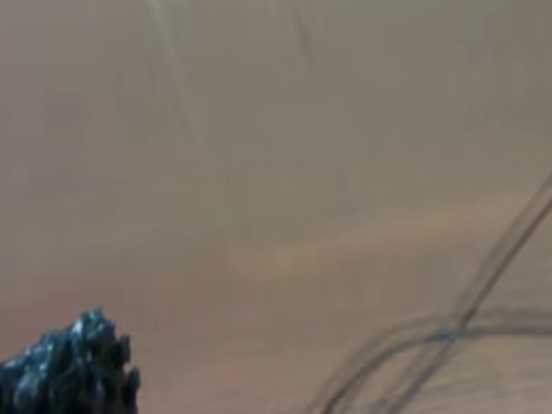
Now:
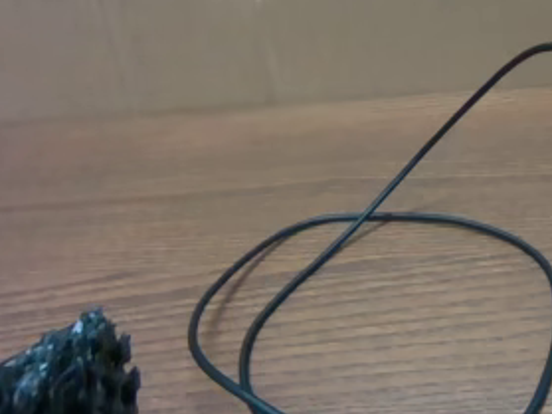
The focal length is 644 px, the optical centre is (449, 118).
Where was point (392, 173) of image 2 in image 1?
[479, 285]
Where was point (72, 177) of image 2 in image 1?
[178, 317]
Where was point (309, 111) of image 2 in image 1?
[391, 228]
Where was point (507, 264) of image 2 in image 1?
out of view
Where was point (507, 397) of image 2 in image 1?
out of view
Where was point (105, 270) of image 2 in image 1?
[216, 411]
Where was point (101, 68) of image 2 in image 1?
[197, 207]
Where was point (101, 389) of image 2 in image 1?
on the gripper
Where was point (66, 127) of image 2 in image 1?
[168, 267]
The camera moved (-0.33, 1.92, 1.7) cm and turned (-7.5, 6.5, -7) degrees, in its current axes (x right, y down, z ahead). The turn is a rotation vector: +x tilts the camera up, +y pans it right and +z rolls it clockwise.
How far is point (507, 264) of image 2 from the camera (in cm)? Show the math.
Same point in image 1: out of view, so can't triangulate
Depth ≈ 39.3 cm
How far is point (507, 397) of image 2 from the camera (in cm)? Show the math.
Same point in image 1: out of view, so can't triangulate
Depth ≈ 30.6 cm
